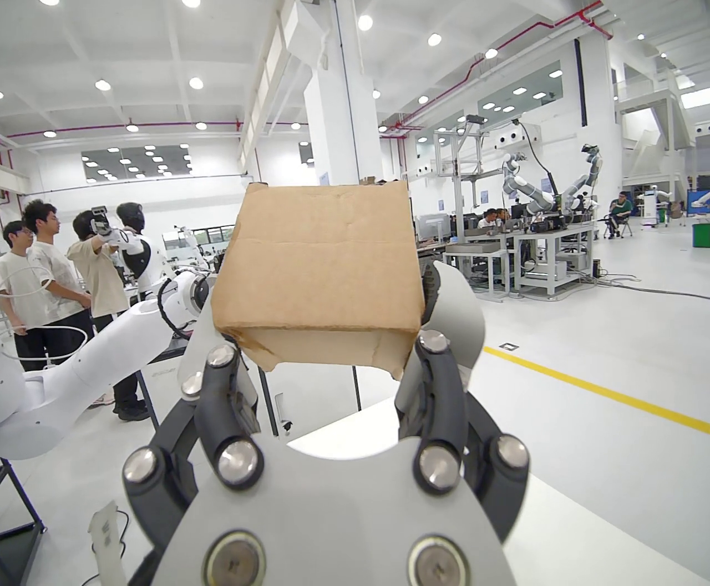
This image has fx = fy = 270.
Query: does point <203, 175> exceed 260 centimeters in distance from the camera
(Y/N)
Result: Y
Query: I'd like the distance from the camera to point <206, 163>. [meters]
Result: About 6.316 meters from the camera.
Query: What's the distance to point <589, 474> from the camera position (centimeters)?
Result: I'd estimate 107.2 centimeters.
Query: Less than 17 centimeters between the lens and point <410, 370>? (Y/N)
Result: Y
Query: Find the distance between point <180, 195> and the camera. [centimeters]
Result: Roughly 601.8 centimeters from the viewpoint.
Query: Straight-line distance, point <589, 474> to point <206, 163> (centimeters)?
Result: Approximately 777.1 centimeters.
